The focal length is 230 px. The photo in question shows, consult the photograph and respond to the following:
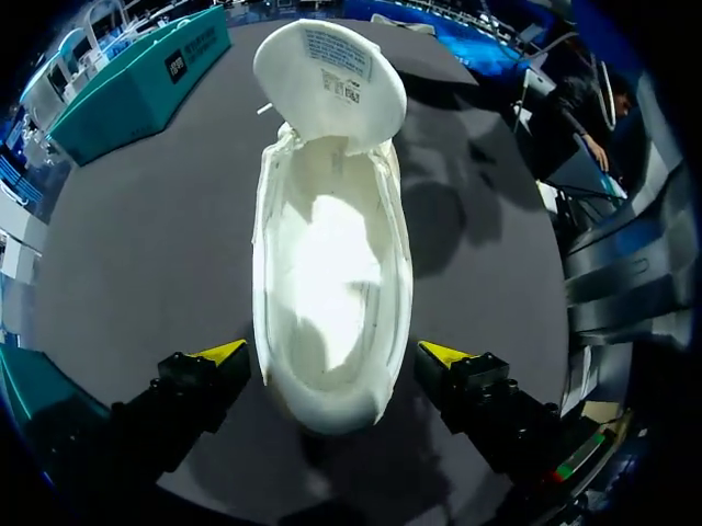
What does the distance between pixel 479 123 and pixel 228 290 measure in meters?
0.438

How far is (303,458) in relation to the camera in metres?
0.150

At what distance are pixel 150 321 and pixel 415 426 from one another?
0.903 feet

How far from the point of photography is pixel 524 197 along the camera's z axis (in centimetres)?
25.4

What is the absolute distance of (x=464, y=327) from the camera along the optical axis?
7.70 inches

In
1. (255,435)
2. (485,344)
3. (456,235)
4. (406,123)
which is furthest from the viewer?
(406,123)

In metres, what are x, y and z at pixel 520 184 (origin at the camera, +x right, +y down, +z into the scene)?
(0.266, -0.118, 0.261)

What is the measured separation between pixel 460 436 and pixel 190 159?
439mm

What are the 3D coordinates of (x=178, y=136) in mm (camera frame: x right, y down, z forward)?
(-238, -182, 233)

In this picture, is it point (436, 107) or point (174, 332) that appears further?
point (436, 107)

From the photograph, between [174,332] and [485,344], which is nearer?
[174,332]

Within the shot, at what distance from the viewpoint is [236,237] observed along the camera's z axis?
0.201 metres

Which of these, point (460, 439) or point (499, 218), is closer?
point (460, 439)

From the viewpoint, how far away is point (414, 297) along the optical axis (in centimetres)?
20.0

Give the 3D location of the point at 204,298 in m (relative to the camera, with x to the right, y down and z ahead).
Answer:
(-0.126, 0.033, 0.182)

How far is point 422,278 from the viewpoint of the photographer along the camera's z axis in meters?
0.205

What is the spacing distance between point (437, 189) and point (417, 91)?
215mm

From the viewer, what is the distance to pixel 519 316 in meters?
0.203

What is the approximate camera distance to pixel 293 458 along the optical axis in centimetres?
14.9

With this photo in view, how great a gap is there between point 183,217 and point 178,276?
0.065m

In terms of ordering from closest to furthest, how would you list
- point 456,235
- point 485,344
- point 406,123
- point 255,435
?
point 255,435 < point 485,344 < point 456,235 < point 406,123

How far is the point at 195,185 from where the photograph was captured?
21.3 cm

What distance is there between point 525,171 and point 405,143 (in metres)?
0.226
